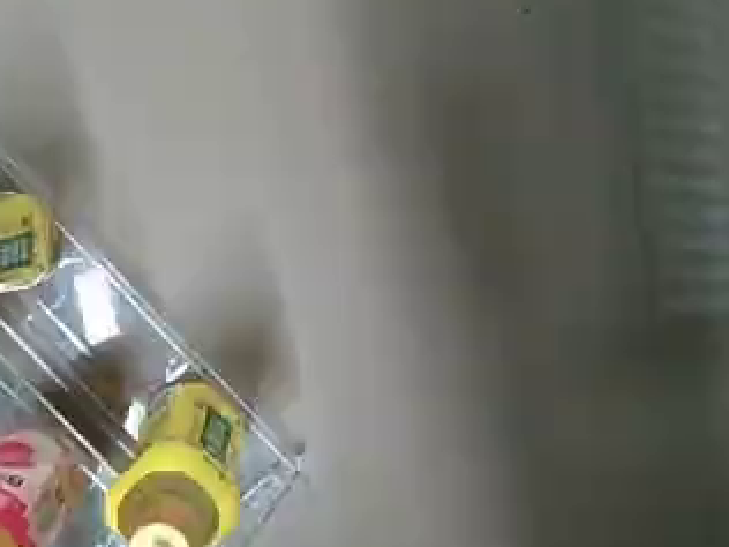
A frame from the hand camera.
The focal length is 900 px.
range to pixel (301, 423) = 24.5 in.
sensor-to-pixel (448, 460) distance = 25.0 in.
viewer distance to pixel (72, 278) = 23.4 in.
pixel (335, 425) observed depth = 24.6 in.
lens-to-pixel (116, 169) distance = 23.2 in.
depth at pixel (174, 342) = 23.9 in.
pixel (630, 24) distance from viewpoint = 24.3 in.
